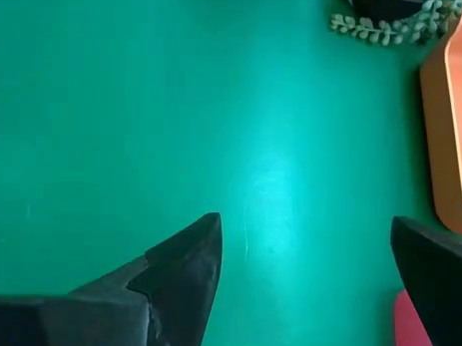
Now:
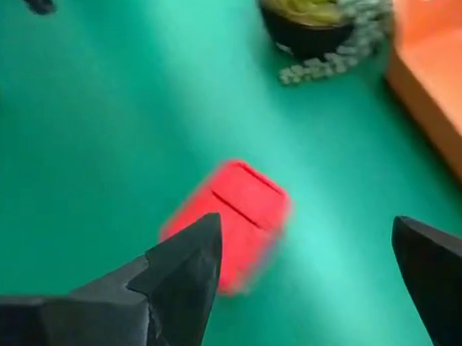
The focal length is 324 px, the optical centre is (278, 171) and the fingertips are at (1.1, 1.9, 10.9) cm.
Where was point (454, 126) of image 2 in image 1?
[452, 134]
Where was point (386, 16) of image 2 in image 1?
[449, 13]
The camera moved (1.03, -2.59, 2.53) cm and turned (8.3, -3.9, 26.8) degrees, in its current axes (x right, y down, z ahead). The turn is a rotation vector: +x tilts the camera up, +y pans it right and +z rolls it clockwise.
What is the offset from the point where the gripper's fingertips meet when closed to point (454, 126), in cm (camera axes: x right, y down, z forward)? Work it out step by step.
In image 1: (452, 134)
Lens distortion: small
Corrected for the turn = (452, 134) rotated by (-8.3, 3.9, -26.8) degrees = (451, 99)
Parallax in y = 99 − 126 = -27 px
Pixels from centre = 99 − 171 = -72 px
Depth = (focal length × move down − pixels from centre × move ahead) / parallax = (324 × (-2.59) − (-72) × 2.53) / (-27) = (-839.16 − (-182.16)) / (-27) = -657 / (-27) = 24.3 cm
Right of the camera ≈ 13.3 cm
Down from the camera ≈ -3.5 cm
From the fingertips = (right, down, depth) − fingertips = (13.3, -3.5, 24.3) − (1.1, 1.9, 10.9) = (12.2, -5.4, 13.4) cm
If I closed now, would that point be between the fingertips? no
